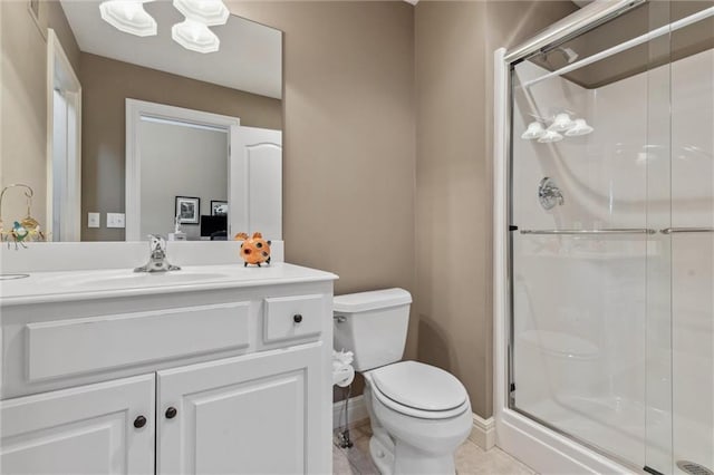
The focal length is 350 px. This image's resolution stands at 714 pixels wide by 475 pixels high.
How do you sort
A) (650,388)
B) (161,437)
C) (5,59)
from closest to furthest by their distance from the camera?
(161,437)
(5,59)
(650,388)

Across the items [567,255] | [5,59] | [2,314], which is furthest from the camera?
[567,255]

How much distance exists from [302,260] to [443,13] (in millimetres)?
1535

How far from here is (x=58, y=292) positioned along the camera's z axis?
78cm

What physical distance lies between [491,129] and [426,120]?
1.41 feet

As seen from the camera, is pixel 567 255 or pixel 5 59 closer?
pixel 5 59

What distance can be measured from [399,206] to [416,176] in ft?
0.71

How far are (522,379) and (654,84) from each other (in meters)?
1.55

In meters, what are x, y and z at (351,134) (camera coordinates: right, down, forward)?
(-0.03, -0.55, 1.85)

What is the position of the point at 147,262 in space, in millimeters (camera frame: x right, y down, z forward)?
(-798, 96, 1325)

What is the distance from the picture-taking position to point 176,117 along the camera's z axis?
1431 millimetres

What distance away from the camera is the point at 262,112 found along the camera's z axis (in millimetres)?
1607

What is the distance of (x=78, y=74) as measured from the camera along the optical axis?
125 cm

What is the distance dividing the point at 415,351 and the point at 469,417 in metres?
0.79

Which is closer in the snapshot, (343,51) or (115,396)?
(115,396)

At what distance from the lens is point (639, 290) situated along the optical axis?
1.73 metres

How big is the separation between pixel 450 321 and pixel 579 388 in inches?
29.3

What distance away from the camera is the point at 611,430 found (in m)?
1.56

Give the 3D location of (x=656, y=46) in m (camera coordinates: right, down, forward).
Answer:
(1.31, -0.84, 1.52)

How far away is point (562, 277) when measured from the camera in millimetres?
1866

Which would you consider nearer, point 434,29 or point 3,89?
point 3,89

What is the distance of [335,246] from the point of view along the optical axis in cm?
180

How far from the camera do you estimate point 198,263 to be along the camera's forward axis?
144 centimetres
